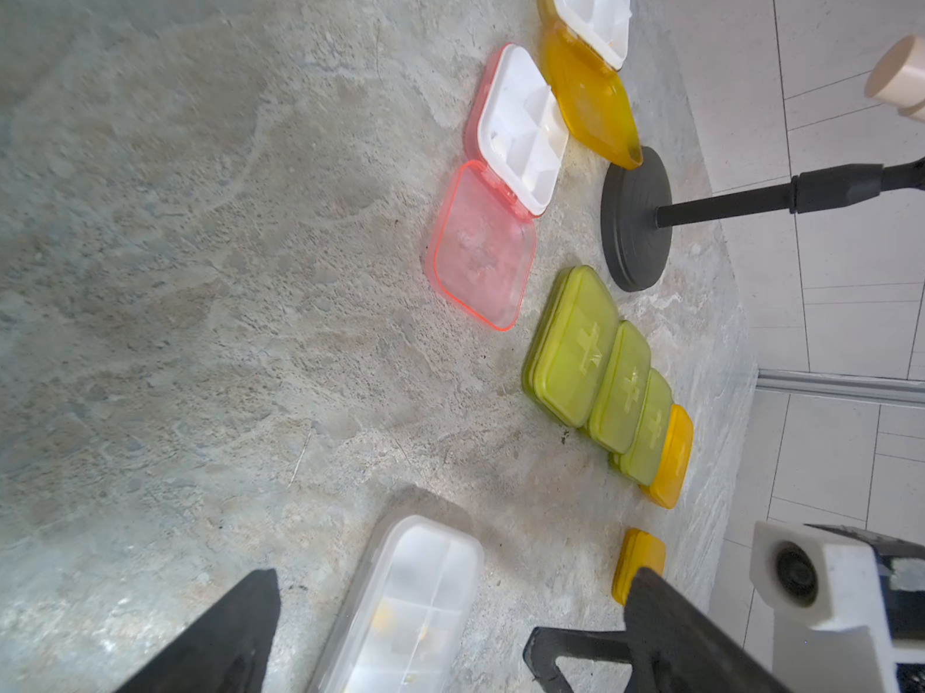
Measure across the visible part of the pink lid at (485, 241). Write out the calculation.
Real size ≈ 6.9 cm
Edges: (465, 307), (502, 185)
Apparent size = √((502 - 465)² + (307 - 185)²) = 127 px
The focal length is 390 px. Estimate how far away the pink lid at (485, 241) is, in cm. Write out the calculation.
Distance from the camera = focal length · real size / apparent size = 390 · 6.9 / 127 = 21.2 cm
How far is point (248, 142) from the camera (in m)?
0.14
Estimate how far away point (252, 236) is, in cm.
14.3
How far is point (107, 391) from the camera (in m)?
0.12
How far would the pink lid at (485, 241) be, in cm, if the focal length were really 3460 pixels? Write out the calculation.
Distance from the camera = focal length · real size / apparent size = 3460 · 6.9 / 127 = 188.0 cm
